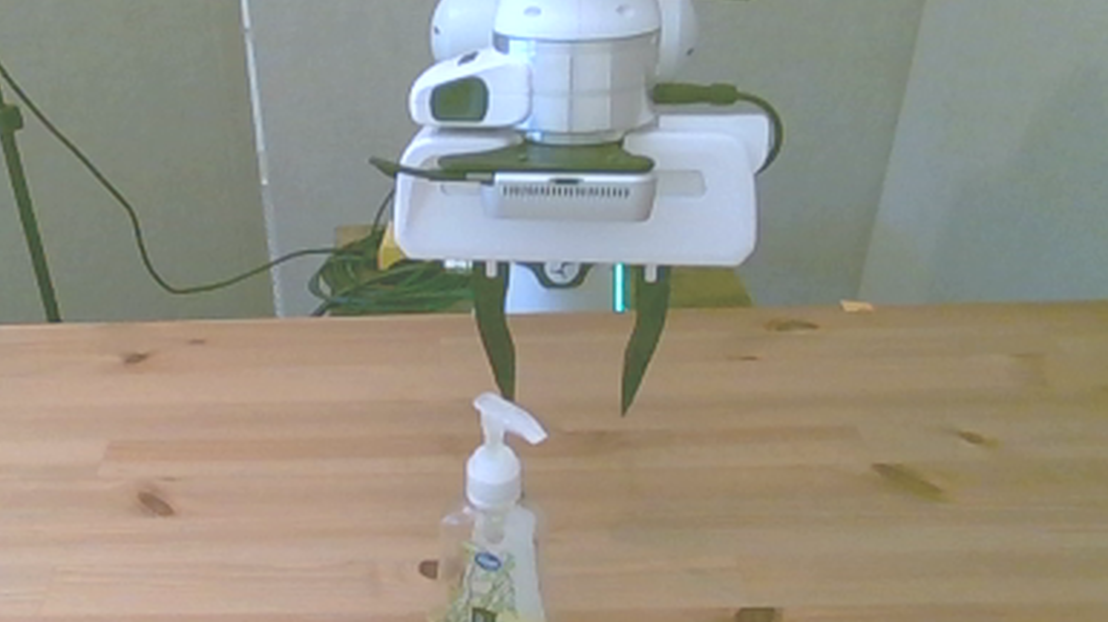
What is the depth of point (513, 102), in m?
0.577
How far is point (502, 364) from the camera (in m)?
0.675
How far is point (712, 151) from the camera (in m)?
0.589
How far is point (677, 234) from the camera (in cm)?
61.2
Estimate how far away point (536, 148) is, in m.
0.598
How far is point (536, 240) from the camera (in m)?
0.629
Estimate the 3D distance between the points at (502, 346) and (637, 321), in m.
0.080
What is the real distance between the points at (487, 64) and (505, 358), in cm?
17.3
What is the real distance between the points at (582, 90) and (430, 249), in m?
0.129
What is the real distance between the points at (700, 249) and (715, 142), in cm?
5.8
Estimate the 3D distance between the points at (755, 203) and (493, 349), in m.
0.169
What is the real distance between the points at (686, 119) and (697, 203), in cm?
4.4
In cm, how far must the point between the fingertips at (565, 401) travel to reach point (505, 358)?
4.9
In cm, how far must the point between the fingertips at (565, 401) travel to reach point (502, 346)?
5.6
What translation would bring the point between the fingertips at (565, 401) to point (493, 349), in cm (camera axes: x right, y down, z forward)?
-4.6, -3.1, -1.8
